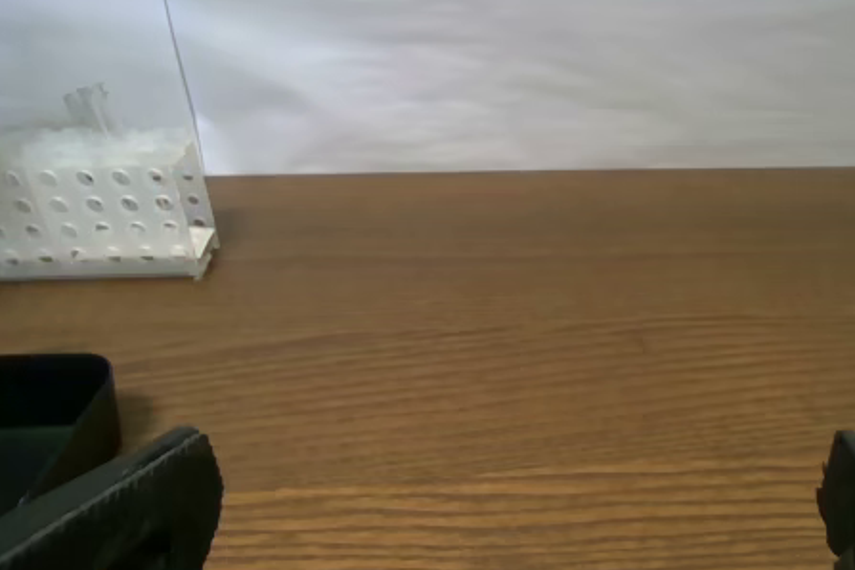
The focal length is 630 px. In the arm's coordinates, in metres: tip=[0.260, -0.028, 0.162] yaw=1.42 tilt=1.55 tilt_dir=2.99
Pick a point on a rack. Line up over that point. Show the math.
Rack: at (64, 213)
Spot straight below the gripper: below the image
Offset right in the image ≈ -0.310 m
Offset up in the image ≈ 0.307 m
Image right, in the arm's axes = (cos(yaw), sin(yaw)) = (cos(1.42), sin(1.42)) = (0.150, 0.989)
Image up, in the arm's axes = (-sin(yaw), cos(yaw)) = (-0.989, 0.150)
Move = offset right × image right + offset up × image up = -0.310 × (0.150, 0.989) + 0.307 × (-0.989, 0.150) = (-0.350, -0.261) m
Goal = tip + move = (0.260, -0.028) + (-0.350, -0.261) = (-0.090, -0.289) m
Distance to move = √((-0.350)² + (-0.261)²) = 0.437 m
Lined up before the move (within 0.02 m)? 0.437 ≥ 0.02, so no
